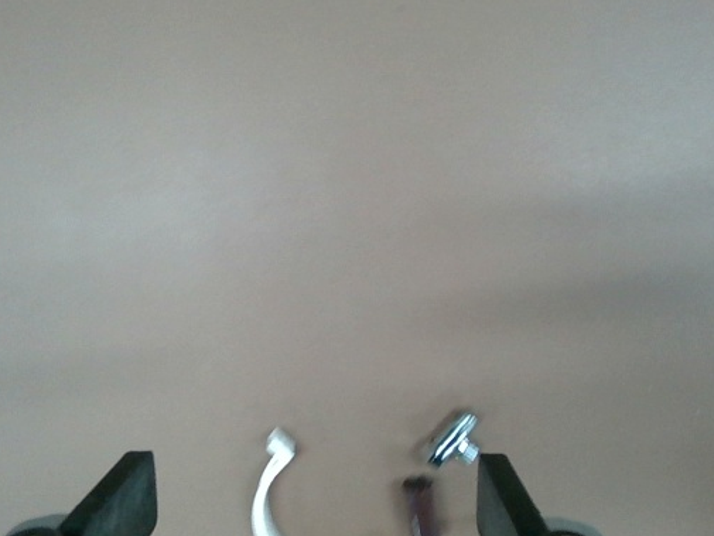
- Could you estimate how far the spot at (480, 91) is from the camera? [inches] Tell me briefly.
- Somewhere near 19.2 in.
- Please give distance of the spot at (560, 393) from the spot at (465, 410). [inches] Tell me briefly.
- Estimated: 3.6 in.
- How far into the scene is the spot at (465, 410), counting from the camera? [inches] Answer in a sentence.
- The depth is 20.5 in.
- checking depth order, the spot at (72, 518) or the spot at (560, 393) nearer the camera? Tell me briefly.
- the spot at (72, 518)
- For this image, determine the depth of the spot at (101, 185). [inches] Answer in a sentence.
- The depth is 19.9 in.
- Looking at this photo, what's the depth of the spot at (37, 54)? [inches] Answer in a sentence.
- I'd estimate 19.4 in.
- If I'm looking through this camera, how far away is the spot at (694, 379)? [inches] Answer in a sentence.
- I'd estimate 20.1 in.
